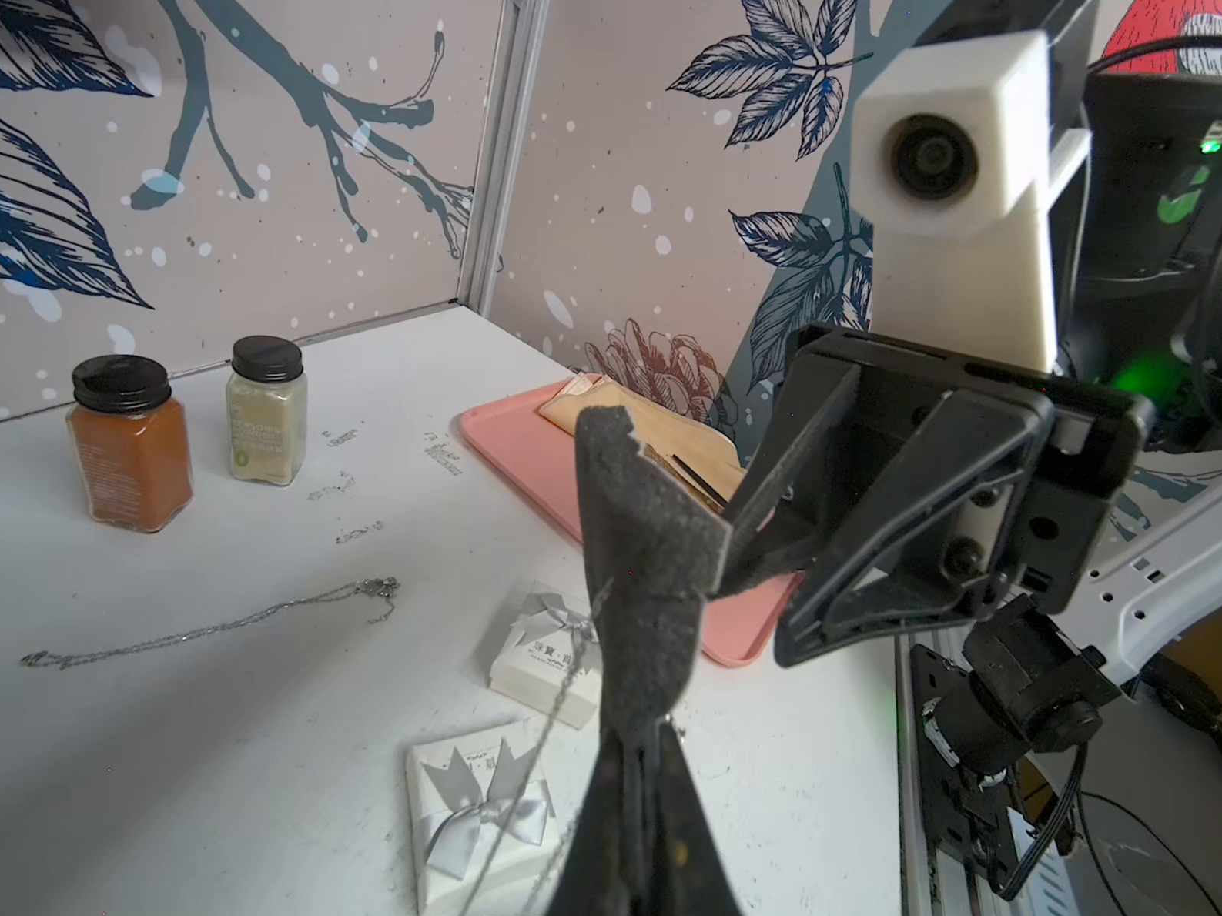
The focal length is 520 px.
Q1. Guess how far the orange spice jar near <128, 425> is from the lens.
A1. 0.313 m

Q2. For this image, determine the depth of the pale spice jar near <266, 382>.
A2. 0.373 m

